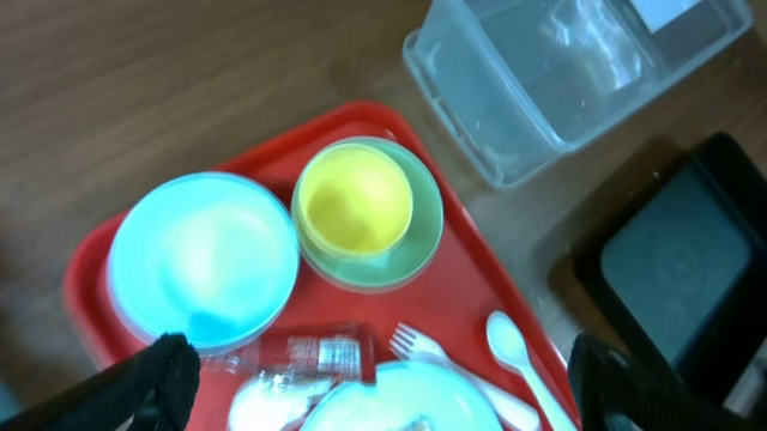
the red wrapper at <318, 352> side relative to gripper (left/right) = left
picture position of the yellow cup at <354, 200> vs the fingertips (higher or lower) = higher
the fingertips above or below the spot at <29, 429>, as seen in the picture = above
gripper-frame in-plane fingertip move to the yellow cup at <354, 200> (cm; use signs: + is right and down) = (-2.5, +5.5)
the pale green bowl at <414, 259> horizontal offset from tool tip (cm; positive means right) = +2.3
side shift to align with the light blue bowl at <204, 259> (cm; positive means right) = -13.1
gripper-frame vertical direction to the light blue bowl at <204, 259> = down
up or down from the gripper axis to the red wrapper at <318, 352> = down
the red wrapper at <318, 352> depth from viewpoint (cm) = 28.2
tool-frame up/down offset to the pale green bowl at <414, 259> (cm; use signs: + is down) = +9.1
